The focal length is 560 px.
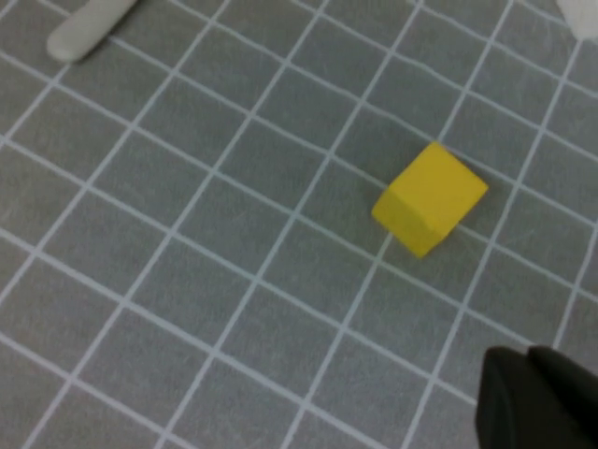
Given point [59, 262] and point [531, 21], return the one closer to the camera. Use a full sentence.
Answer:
Checking point [59, 262] against point [531, 21], the one with less depth is point [59, 262].
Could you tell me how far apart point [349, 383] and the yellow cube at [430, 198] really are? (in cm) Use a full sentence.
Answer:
The vector from point [349, 383] to the yellow cube at [430, 198] has a length of 9.4 centimeters.
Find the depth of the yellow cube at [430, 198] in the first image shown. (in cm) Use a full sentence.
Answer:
From where the picture was taken, the yellow cube at [430, 198] in the first image shown is about 26.1 centimeters away.
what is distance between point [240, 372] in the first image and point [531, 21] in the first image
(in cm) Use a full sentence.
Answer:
Point [240, 372] in the first image and point [531, 21] in the first image sit about 27.8 centimeters from each other.
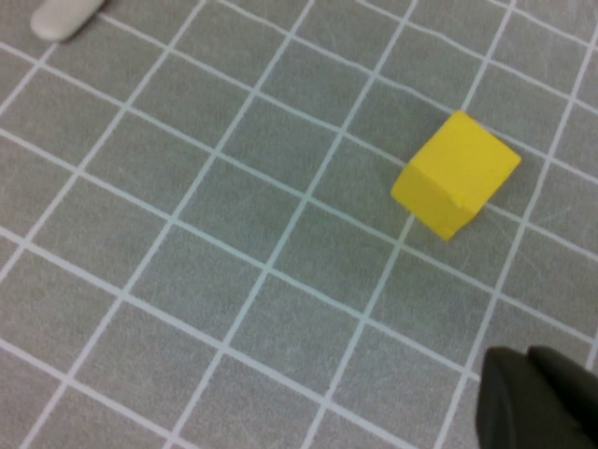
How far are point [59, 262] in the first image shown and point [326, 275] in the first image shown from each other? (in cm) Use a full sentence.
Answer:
The straight-line distance between point [59, 262] in the first image shown and point [326, 275] in the first image shown is 12.8 centimeters.
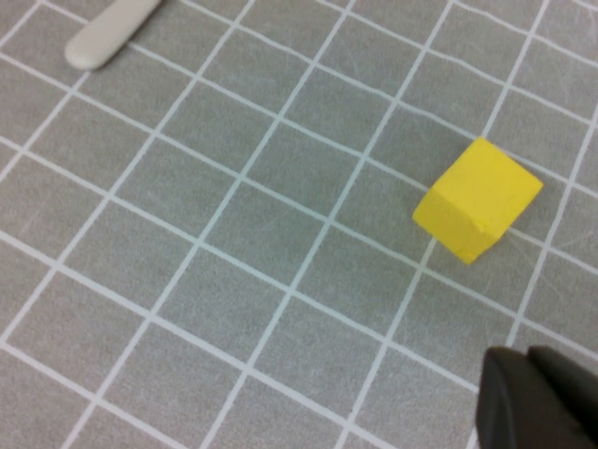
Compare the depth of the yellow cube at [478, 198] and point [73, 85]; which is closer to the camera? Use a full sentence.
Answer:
In the depth comparison of the yellow cube at [478, 198] and point [73, 85], the closer one is the yellow cube at [478, 198].
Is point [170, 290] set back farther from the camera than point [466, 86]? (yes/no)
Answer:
no
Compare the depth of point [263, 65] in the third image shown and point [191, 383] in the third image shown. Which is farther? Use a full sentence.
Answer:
Comparing point [263, 65] in the third image shown with point [191, 383] in the third image shown, the object at greater depth is point [263, 65] in the third image shown.
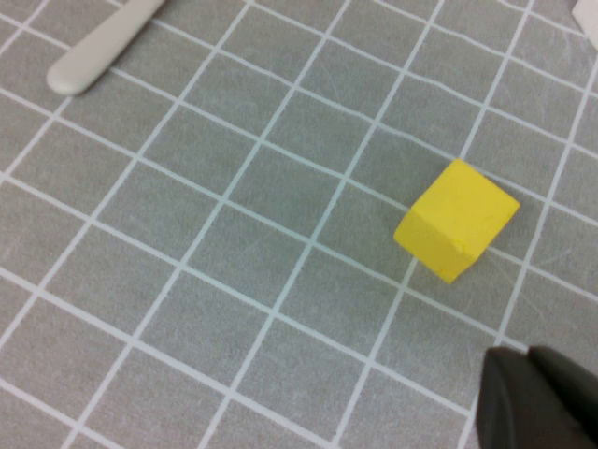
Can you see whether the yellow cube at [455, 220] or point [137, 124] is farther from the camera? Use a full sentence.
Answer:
Of the yellow cube at [455, 220] and point [137, 124], the one sitting further away is point [137, 124].
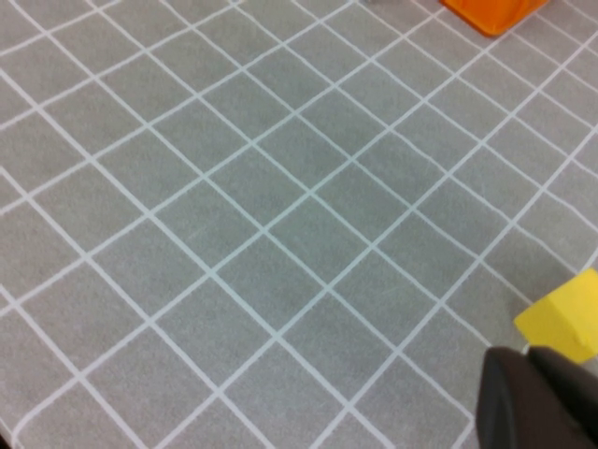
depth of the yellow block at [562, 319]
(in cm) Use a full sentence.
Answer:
The distance between the lens and the yellow block at [562, 319] is 27.5 centimeters.
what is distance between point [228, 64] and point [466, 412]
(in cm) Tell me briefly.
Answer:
As the crow flies, point [228, 64] to point [466, 412] is 25.7 centimeters.
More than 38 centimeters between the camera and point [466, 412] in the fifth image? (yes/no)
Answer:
no
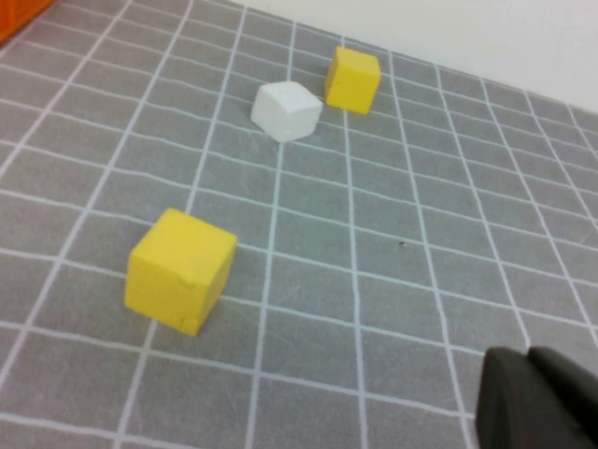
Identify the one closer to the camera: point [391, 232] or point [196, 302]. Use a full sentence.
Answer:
Of point [196, 302] and point [391, 232], the one nearer the lens is point [196, 302].
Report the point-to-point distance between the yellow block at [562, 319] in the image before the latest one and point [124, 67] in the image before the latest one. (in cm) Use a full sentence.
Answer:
The Euclidean distance from the yellow block at [562, 319] in the image before the latest one to point [124, 67] in the image before the latest one measures 29.0 centimeters.
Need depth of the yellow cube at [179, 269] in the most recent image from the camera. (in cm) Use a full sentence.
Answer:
Relative to the camera, the yellow cube at [179, 269] in the most recent image sits at a depth of 23.1 centimeters.
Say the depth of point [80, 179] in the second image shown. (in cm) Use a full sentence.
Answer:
Point [80, 179] in the second image shown sits 25.7 centimeters from the camera.
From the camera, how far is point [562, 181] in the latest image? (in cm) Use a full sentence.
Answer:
The distance from the camera to point [562, 181] in the latest image comes out to 47.5 centimeters.
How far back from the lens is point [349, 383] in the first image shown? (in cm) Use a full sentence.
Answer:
The z-distance from the camera to point [349, 383] in the first image shown is 26.4 centimeters.
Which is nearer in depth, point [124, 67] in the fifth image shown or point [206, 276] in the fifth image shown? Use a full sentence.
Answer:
Point [124, 67] in the fifth image shown and point [206, 276] in the fifth image shown differ in depth, and the closer of them is point [206, 276] in the fifth image shown.
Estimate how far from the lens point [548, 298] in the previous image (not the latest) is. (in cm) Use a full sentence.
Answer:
Point [548, 298] in the previous image (not the latest) lies at roughly 27.8 centimeters from the camera.
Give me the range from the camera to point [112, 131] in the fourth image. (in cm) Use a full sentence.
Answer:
The camera depth at point [112, 131] in the fourth image is 28.7 centimeters.
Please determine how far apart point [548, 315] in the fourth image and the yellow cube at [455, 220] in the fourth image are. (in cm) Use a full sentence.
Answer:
The direct distance between point [548, 315] in the fourth image and the yellow cube at [455, 220] in the fourth image works out to 7.1 centimeters.
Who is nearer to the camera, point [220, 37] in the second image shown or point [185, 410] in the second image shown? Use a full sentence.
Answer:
In the depth comparison of point [220, 37] in the second image shown and point [185, 410] in the second image shown, the closer one is point [185, 410] in the second image shown.
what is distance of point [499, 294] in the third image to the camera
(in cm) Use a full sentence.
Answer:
The depth of point [499, 294] in the third image is 26.1 centimeters.
